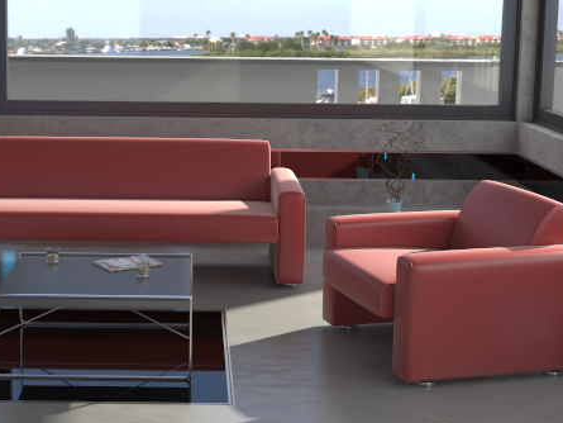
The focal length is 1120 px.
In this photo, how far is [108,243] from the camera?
8735 millimetres

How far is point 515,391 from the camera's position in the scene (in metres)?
5.77

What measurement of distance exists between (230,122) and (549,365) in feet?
12.4

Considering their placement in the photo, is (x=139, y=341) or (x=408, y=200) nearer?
(x=139, y=341)

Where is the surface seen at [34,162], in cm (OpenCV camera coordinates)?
(-179, -35, 804)

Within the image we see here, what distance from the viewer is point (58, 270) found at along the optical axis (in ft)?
20.2

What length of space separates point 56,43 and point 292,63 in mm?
1913

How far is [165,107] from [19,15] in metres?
1.38

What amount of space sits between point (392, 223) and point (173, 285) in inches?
56.5

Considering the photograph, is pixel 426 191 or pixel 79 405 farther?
pixel 426 191

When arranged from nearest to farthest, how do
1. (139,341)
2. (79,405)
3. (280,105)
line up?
(79,405) < (139,341) < (280,105)

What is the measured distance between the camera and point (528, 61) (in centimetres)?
903

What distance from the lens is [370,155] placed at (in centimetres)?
908

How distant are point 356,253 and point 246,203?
1.68 m

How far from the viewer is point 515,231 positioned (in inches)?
242

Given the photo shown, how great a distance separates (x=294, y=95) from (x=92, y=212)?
241cm

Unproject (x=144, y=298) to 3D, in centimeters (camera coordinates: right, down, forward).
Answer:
(-69, 44, 566)

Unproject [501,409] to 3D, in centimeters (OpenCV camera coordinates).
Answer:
(104, 94, 551)

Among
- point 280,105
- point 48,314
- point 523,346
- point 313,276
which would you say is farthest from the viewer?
point 280,105

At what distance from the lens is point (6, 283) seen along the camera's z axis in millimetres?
5870

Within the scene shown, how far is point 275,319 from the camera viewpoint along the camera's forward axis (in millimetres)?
6860

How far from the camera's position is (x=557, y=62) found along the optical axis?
874cm
